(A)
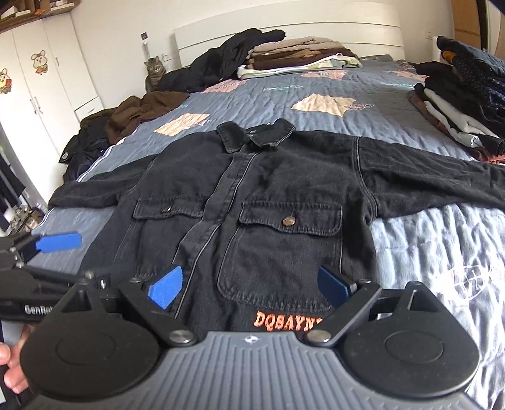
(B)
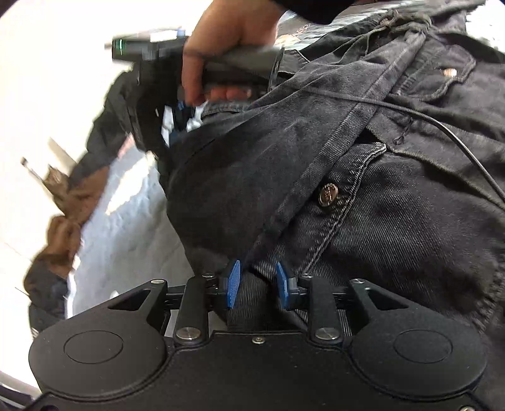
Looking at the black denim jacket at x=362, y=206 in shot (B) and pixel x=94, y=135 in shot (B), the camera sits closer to the black denim jacket at x=362, y=206 in shot (B).
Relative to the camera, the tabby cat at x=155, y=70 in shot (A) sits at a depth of 1319 mm.
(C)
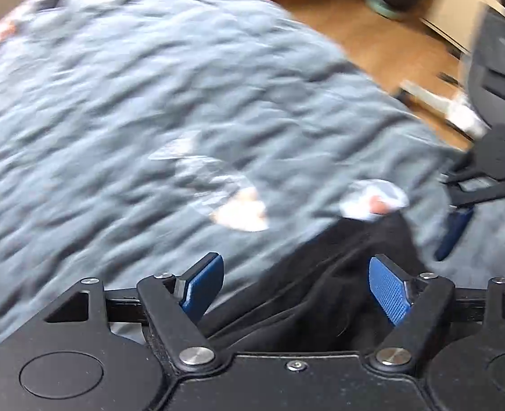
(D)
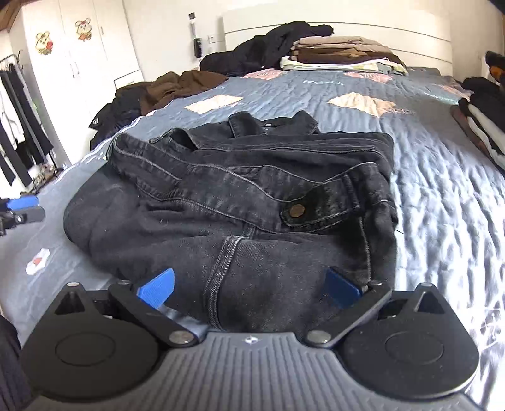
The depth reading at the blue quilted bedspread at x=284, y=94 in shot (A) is 838 mm.
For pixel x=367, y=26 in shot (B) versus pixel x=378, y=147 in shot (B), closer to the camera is pixel x=378, y=147 in shot (B).
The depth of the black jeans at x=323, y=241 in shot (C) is 277 mm.
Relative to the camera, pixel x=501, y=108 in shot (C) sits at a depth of 497 mm.
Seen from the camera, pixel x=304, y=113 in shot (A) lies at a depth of 652 mm.
